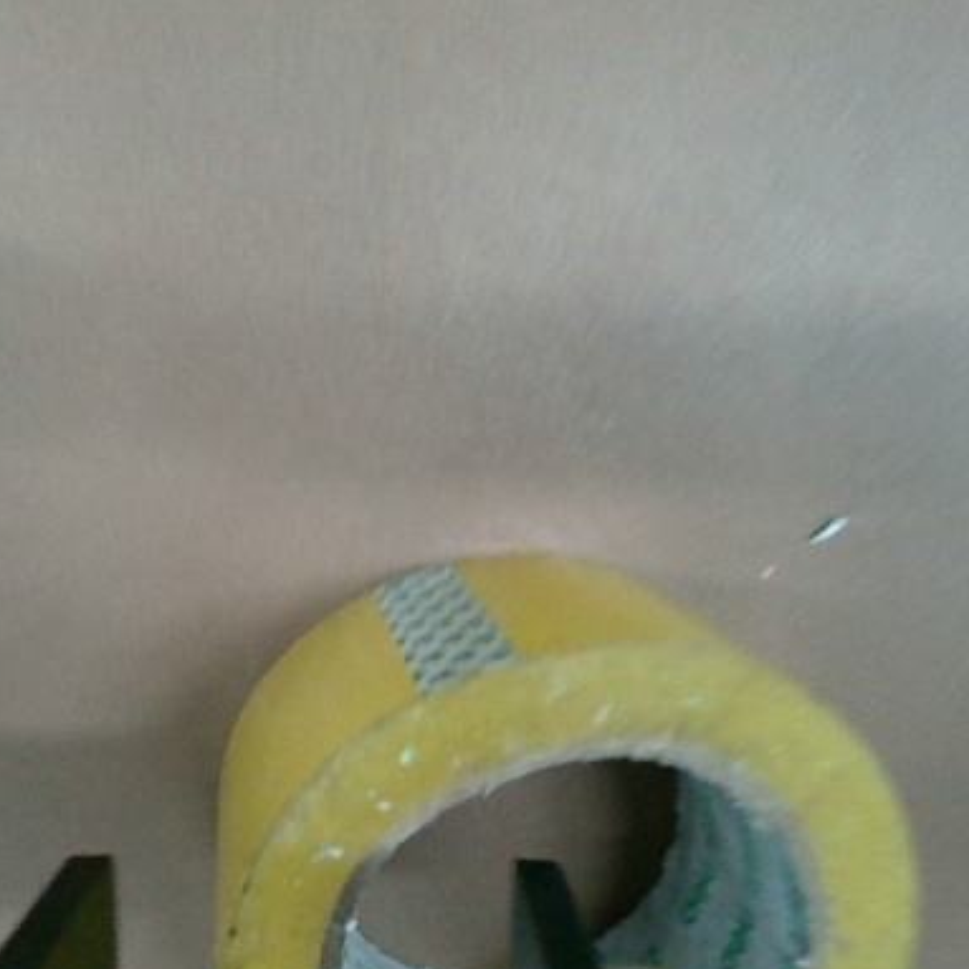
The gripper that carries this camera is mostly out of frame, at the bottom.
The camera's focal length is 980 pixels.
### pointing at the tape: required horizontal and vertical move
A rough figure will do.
You'd go 0.02 meters to the right and 0.05 meters up.

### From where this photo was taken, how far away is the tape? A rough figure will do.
I'd estimate 0.12 meters.

